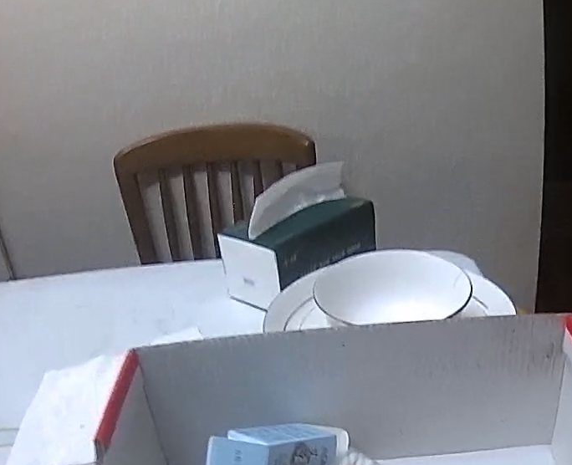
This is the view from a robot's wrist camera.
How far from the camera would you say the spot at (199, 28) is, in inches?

49.5 inches

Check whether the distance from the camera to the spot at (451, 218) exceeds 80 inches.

no

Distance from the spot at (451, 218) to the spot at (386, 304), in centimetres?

95.7 centimetres

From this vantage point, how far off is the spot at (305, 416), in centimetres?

39.3 centimetres

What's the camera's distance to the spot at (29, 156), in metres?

1.380 metres

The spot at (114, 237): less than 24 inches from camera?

no

